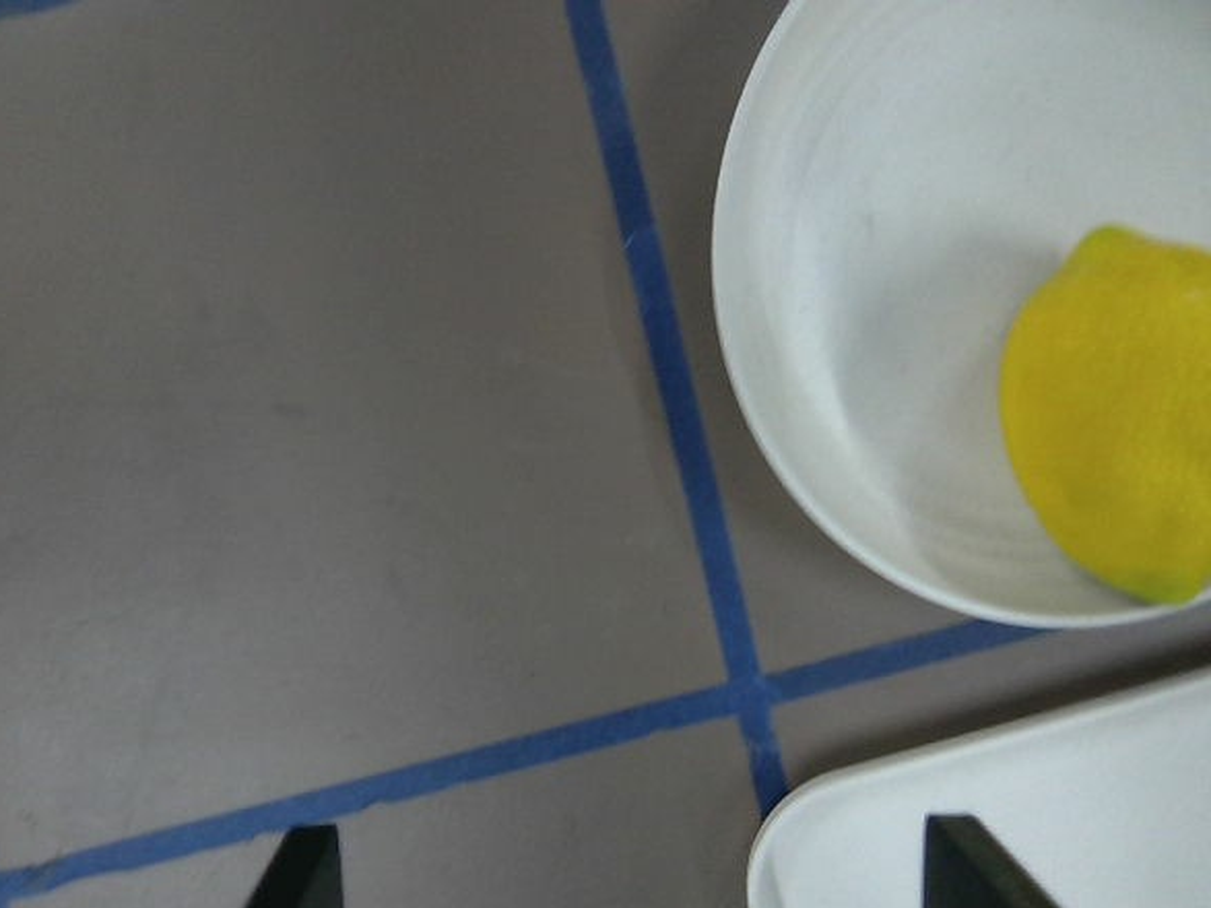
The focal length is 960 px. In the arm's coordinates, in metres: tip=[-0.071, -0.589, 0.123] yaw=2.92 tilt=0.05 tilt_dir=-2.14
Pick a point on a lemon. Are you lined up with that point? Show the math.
Lemon: pixel (1108, 351)
Spot straight below the gripper: (590, 663)
Error right in the image ≈ 0.124 m
Error up in the image ≈ 0.084 m
Image right, in the arm's axes = (cos(yaw), sin(yaw)) = (cos(2.92), sin(2.92)) = (-0.976, 0.220)
Image up, in the arm's axes = (-sin(yaw), cos(yaw)) = (-0.220, -0.976)
Move = error right * image right + error up * image up = 0.124 * (-0.976, 0.220) + 0.084 * (-0.220, -0.976) = (-0.140, -0.055) m
Goal = tip + move = (-0.071, -0.589) + (-0.140, -0.055) = (-0.211, -0.644) m
Distance to move = sqrt((-0.140)^2 + (-0.055)^2) = 0.150 m
Lined up (within 0.02 m)? 0.150 >= 0.02, so no
